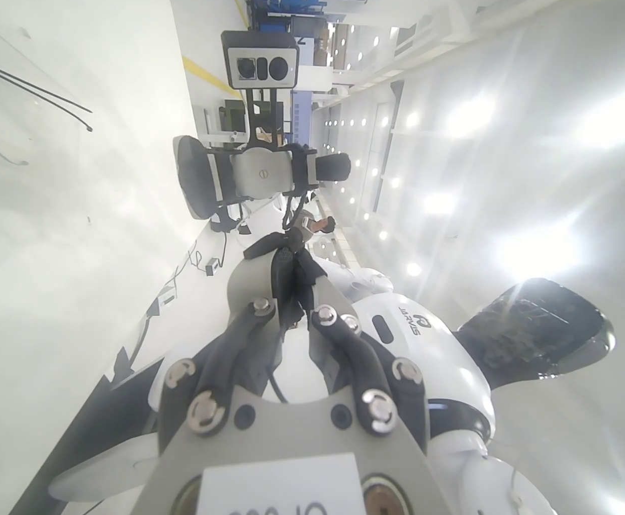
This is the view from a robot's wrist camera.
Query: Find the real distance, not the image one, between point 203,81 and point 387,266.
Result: 5.15 m
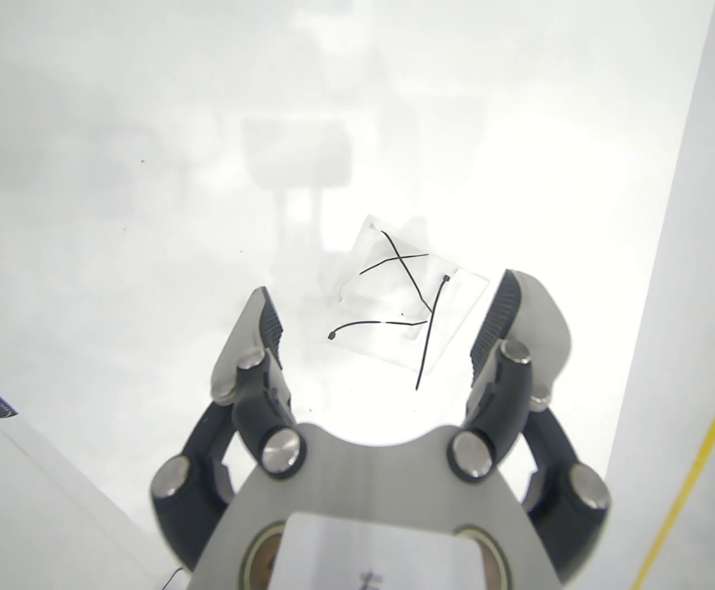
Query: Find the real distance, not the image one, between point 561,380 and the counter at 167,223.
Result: 0.41 m
